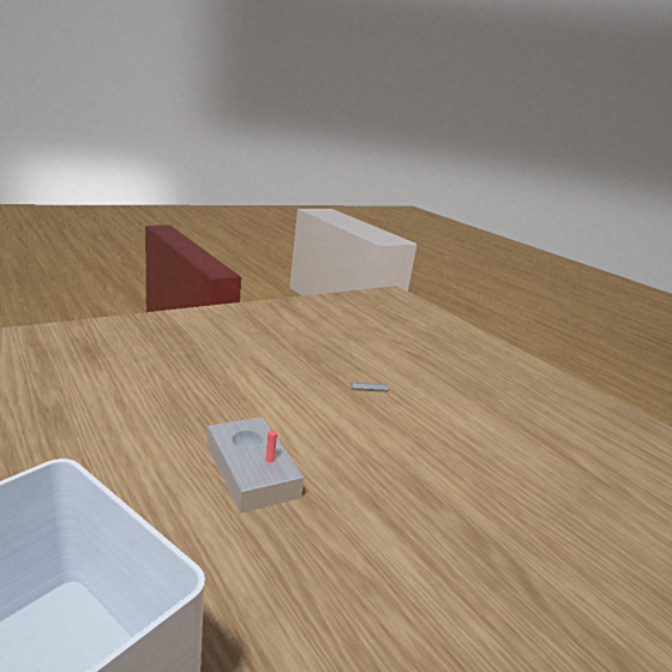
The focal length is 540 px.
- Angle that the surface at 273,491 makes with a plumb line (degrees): 1
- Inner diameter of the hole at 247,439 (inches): 0.8
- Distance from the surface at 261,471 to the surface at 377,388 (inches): 6.4
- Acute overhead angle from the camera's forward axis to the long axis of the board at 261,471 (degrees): 31
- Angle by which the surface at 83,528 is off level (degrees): 90
